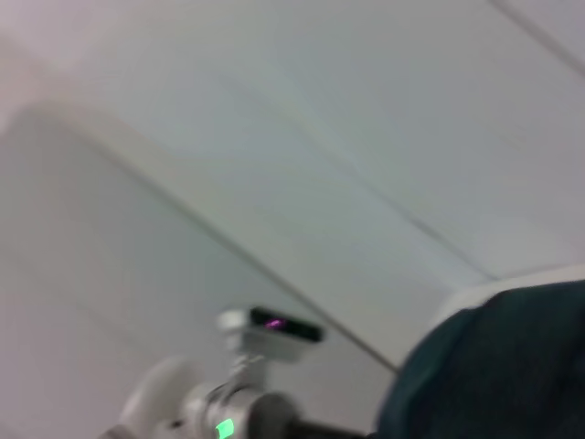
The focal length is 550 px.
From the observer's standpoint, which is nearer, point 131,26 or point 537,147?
point 537,147

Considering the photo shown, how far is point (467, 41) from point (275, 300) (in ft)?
3.41

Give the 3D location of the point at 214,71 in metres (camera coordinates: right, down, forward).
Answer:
(-0.116, -0.205, 0.761)

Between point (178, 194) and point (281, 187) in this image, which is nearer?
point (281, 187)

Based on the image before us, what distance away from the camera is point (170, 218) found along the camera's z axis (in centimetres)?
141.8

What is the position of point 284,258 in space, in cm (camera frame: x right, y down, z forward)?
(-3.3, 8.6, 128.1)

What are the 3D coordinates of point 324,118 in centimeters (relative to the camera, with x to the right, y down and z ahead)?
(3.1, -13.0, 69.7)

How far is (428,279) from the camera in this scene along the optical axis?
91.0 centimetres

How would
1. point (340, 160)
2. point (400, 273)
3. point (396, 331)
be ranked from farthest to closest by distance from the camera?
point (396, 331) → point (400, 273) → point (340, 160)

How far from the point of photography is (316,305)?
1419mm

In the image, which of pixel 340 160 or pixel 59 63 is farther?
pixel 59 63

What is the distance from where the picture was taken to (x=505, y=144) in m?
0.56

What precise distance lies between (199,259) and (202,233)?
0.217ft

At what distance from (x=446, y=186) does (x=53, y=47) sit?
0.79 metres

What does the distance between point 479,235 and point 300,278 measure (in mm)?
670

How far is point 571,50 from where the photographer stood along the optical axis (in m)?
0.43

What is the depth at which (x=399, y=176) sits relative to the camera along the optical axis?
0.70 metres

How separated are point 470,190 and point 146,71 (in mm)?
544

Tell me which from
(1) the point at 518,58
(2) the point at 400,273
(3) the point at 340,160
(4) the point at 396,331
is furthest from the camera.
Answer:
(4) the point at 396,331

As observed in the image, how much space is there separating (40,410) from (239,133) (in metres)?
0.91

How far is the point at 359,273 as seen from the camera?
1.07 m

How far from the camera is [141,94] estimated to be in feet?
3.23

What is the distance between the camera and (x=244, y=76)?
2.380 ft
